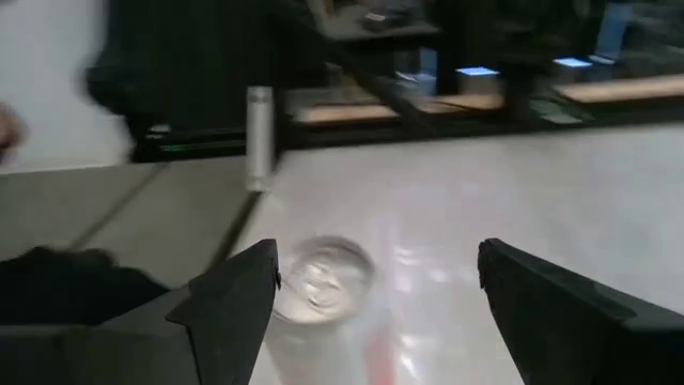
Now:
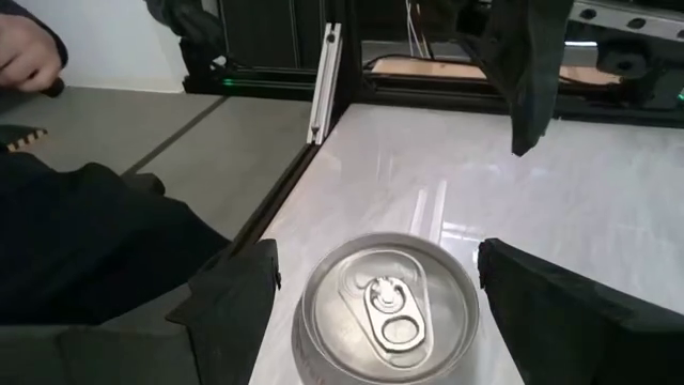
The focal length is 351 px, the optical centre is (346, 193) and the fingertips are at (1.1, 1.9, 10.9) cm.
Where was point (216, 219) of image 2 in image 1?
[173, 277]
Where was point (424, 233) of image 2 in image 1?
[376, 259]
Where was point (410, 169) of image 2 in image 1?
[348, 200]
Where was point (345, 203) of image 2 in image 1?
[298, 239]
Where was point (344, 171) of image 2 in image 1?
[291, 212]
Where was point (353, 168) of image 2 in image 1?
[298, 208]
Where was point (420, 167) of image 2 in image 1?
[355, 196]
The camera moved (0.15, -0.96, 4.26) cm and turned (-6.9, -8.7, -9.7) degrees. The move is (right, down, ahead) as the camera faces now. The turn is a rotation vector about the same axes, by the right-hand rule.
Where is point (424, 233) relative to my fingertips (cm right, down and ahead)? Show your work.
Same point in image 1: (376, 259)
Lens distortion: small
Corrected for the turn = (376, 259) rotated by (6.9, 8.7, 9.7) degrees = (421, 226)
Disparity in y = 226 − 233 = -7 px, too small to triangulate
Depth ≈ 28.7 cm
Right of the camera = (x − centre x) × depth ÷ focal length = (424 − 346) × 28.7 ÷ 351 = 6.4 cm
Down from the camera = (y − centre y) × depth ÷ focal length = (233 − 193) × 28.7 ÷ 351 = 3.3 cm
From the fingertips = (right, down, depth) − fingertips = (6.4, 3.3, 28.7) − (1.1, 1.9, 10.9) = (5.3, 1.4, 17.8) cm
If I closed now, would that point be between the fingertips? no
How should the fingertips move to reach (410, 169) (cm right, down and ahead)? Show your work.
Same point in image 1: (348, 200)
Lens distortion: small
Corrected for the turn = (348, 200) rotated by (6.9, 8.7, 9.7) degrees = (404, 162)
Disparity in y = 162 − 169 = -7 px, too small to triangulate
Depth ≈ 35.5 cm
Right of the camera = (x − centre x) × depth ÷ focal length = (410 − 346) × 35.5 ÷ 351 = 6.5 cm
Down from the camera = (y − centre y) × depth ÷ focal length = (169 − 193) × 35.5 ÷ 351 = -2.4 cm
From the fingertips = (right, down, depth) − fingertips = (6.5, -2.4, 35.5) − (1.1, 1.9, 10.9) = (5.4, -4.3, 24.6) cm
If I closed now, would that point be between the fingertips? no
